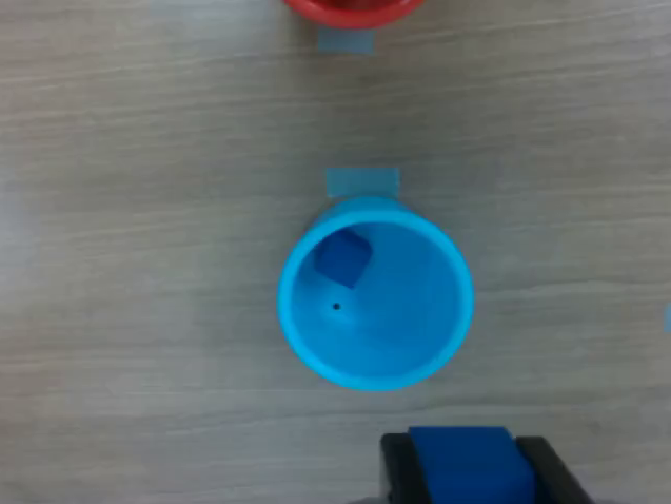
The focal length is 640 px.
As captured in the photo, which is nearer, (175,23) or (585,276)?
(175,23)

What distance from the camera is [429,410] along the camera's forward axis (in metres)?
0.429

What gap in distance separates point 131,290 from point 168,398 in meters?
0.077

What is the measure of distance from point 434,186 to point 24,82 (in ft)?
0.794

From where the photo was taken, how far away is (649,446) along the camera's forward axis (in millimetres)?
437

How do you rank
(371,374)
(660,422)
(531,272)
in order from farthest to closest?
(660,422) > (531,272) > (371,374)

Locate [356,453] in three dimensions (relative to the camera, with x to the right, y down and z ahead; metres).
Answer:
(0.014, 0.137, 0.438)

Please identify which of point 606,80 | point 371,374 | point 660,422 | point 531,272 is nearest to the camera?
point 371,374

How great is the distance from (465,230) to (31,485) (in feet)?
1.112

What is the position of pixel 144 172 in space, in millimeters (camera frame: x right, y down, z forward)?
(-113, -47, 382)

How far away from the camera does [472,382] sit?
423 millimetres

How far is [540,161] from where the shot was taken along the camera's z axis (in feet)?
1.251

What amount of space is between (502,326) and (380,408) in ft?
0.317

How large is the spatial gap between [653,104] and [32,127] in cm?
35.7

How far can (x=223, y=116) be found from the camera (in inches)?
14.68

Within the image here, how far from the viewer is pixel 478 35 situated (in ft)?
1.184

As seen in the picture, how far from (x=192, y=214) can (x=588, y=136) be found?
23.8 centimetres

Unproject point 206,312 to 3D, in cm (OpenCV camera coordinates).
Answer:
(-8.2, 3.8, 40.8)

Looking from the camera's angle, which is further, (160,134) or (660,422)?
(660,422)

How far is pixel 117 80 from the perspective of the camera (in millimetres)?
367

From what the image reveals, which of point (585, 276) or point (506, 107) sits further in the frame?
point (585, 276)

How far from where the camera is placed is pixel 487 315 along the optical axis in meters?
0.409

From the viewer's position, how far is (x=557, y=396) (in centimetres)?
42.6
